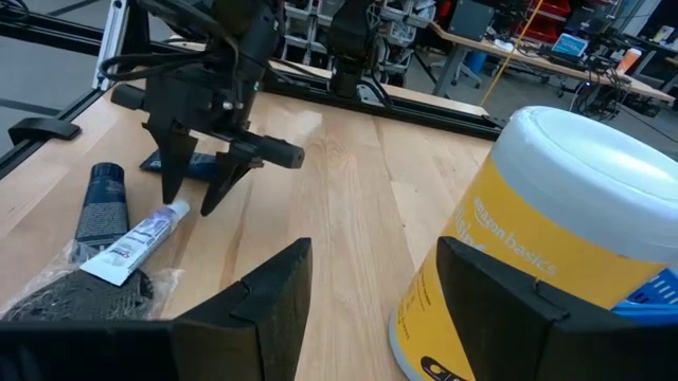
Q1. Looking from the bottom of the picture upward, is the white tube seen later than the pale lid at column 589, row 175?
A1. no

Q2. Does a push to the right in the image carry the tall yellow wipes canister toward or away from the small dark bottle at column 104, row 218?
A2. away from

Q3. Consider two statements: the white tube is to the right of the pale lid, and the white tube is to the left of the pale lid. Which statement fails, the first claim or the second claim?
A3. the first claim

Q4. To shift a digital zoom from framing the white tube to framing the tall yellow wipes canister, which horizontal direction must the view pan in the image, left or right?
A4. right

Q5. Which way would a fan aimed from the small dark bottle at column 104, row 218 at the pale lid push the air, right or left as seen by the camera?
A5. right

